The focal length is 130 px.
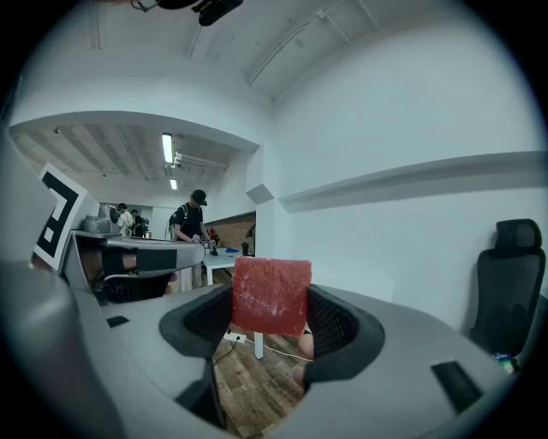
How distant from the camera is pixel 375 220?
75.8 cm

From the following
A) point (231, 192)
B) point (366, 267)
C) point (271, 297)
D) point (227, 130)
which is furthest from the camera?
point (231, 192)

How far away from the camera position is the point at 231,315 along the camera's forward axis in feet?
0.318

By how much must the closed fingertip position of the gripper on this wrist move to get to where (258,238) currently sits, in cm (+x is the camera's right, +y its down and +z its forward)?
(-19.0, 19.1, 148.9)

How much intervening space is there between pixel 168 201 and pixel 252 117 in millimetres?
5395

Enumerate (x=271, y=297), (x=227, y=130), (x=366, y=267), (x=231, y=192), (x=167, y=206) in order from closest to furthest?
(x=271, y=297)
(x=366, y=267)
(x=227, y=130)
(x=231, y=192)
(x=167, y=206)

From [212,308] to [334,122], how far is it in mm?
1272

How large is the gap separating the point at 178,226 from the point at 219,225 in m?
2.337

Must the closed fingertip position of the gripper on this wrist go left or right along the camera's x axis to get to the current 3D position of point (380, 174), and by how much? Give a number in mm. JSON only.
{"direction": "right", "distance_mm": 682}

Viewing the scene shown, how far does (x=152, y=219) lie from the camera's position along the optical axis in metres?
4.242

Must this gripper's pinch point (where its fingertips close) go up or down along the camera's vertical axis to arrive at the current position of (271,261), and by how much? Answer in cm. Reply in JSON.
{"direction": "up", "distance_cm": 1.9}

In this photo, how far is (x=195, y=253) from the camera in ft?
0.441

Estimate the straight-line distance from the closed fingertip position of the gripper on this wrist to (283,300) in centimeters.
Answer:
2.3

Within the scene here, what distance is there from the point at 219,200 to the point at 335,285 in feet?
11.124

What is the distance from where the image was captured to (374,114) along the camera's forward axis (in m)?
0.598

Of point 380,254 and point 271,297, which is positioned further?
point 380,254

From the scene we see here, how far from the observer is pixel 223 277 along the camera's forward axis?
290.2 centimetres

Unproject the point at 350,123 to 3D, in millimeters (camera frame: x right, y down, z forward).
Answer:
(568, -713, 746)

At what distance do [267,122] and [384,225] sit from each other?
1805 millimetres

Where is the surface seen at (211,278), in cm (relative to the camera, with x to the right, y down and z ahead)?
(-77.8, 73.0, 143.1)

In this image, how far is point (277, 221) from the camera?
1.376 m

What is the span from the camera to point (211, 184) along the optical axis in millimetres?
4514

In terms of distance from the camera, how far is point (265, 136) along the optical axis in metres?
1.487

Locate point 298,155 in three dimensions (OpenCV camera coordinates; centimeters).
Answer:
(23.6, -61.4, 116.5)

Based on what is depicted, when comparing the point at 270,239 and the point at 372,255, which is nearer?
the point at 372,255

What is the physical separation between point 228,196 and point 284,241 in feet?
6.598
